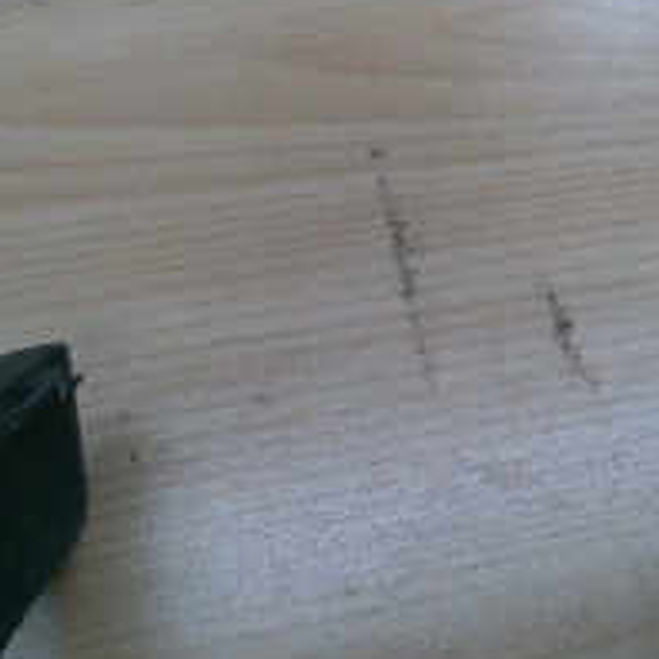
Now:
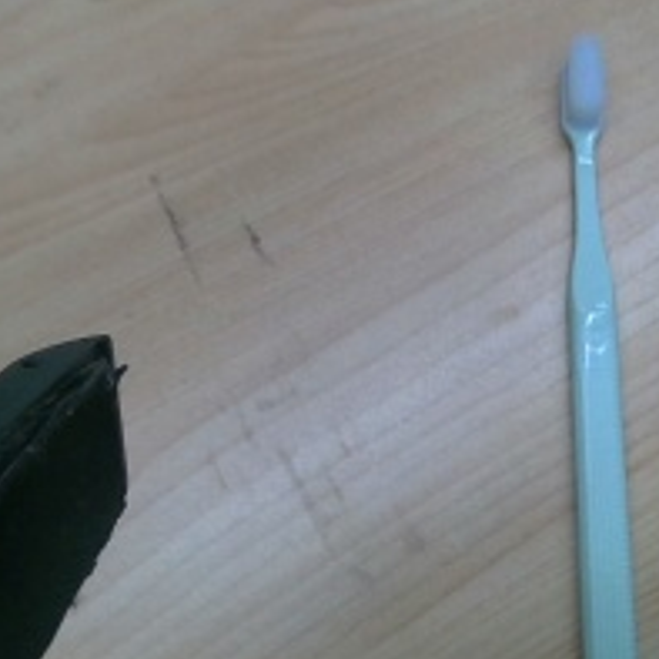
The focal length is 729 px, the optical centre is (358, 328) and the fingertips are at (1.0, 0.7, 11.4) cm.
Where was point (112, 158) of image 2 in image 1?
[305, 96]
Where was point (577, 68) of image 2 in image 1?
out of view
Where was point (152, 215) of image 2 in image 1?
[357, 215]
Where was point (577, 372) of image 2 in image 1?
out of view
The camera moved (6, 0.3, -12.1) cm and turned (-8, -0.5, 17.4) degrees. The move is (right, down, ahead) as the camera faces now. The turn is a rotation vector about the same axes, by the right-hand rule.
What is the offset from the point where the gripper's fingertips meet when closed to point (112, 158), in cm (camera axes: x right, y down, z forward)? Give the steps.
In image 1: (305, 96)
Lens distortion: small
With the camera's turn undone = (305, 96) rotated by (8, 0.5, -17.4) degrees = (222, 7)
Parallax in y = 7 - 158 = -151 px
Pixels from centre = 7 - 328 = -321 px
Depth = (focal length * move down - pixels from centre * move ahead) / parallax = (729 * 0.3 - (-321) * (-12.1)) / (-151) = (218.7 - 3884.1) / (-151) = -3665.4 / (-151) = 24.3 cm
Right of the camera = (x - centre x) * depth / focal length = (112 - 358) * 24.3 / 729 = -8.2 cm
Down from the camera = (y - centre y) * depth / focal length = (158 - 328) * 24.3 / 729 = -5.7 cm
Offset = (right, down, depth) - fingertips = (-8.2, -5.7, 24.3) - (1.0, 0.7, 11.4) = (-9.2, -6.4, 12.9) cm
Would the fingertips close on that exact spot? no
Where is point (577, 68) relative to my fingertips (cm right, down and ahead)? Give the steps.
In image 1: out of view, so can't triangulate
Estimated depth ≈ 21.7 cm
Right of the camera = (x - centre x) * depth / focal length = (577 - 358) * 21.7 / 729 = 6.5 cm
Down from the camera = (y - centre y) * depth / focal length = (68 - 328) * 21.7 / 729 = -7.7 cm
Offset = (right, down, depth) - fingertips = (6.5, -7.7, 21.7) - (1.0, 0.7, 11.4) = (5.5, -8.4, 10.3) cm
Would the fingertips close on that exact spot? no
